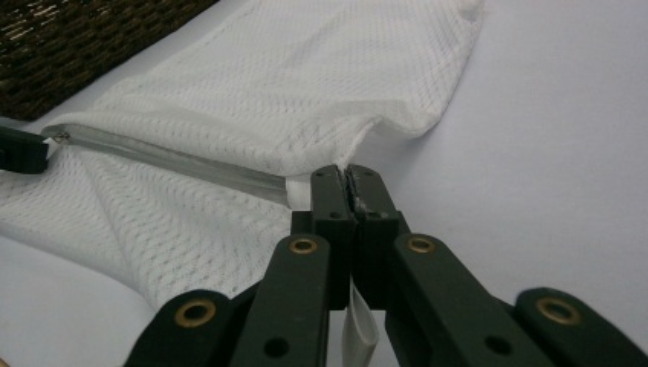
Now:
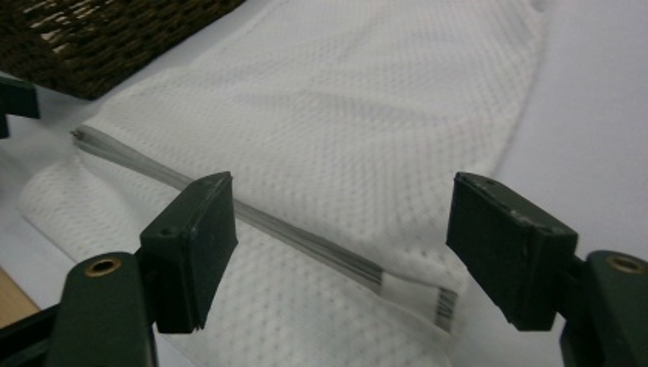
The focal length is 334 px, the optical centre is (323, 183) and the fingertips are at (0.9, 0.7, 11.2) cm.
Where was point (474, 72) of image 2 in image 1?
[407, 76]
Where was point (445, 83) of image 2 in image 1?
[380, 85]
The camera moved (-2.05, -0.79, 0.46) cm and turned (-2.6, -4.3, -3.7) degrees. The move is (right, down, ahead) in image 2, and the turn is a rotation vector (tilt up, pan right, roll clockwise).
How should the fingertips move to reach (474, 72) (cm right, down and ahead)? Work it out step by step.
Same point in image 1: (407, 76)
Lens distortion: small
With the camera's turn undone = (407, 76) rotated by (2.6, 4.3, 3.7) degrees = (443, 63)
Disparity in x = 443 - 474 = -31 px
Pixels from centre = 443 - 323 = 120 px
Depth = (focal length × move right - pixels from centre × move ahead) / disparity = (334 × (-2.05) - 120 × 0.46) / (-31) = (-684.7 - 55.2) / (-31) = -739.9 / (-31) = 23.9 cm
Right of the camera = (x - centre x) × depth / focal length = (474 - 323) × 23.9 / 334 = 10.8 cm
Down from the camera = (y - centre y) × depth / focal length = (72 - 183) × 23.9 / 334 = -7.9 cm
Offset = (right, down, depth) - fingertips = (10.8, -7.9, 23.9) - (0.9, 0.7, 11.2) = (9.9, -8.6, 12.7) cm
Between the fingers? no
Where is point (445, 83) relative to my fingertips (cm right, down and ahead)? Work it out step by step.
Same point in image 1: (380, 85)
Lens distortion: small
With the camera's turn undone = (380, 85) rotated by (2.6, 4.3, 3.7) degrees = (414, 71)
Disparity in x = 414 - 445 = -31 px
Pixels from centre = 414 - 323 = 91 px
Depth = (focal length × move right - pixels from centre × move ahead) / disparity = (334 × (-2.05) - 91 × 0.46) / (-31) = (-684.7 - 41.86) / (-31) = -726.56 / (-31) = 23.4 cm
Right of the camera = (x - centre x) × depth / focal length = (445 - 323) × 23.4 / 334 = 8.5 cm
Down from the camera = (y - centre y) × depth / focal length = (83 - 183) × 23.4 / 334 = -7.0 cm
Offset = (right, down, depth) - fingertips = (8.5, -7.0, 23.4) - (0.9, 0.7, 11.2) = (7.6, -7.7, 12.2) cm
Between the fingers? no
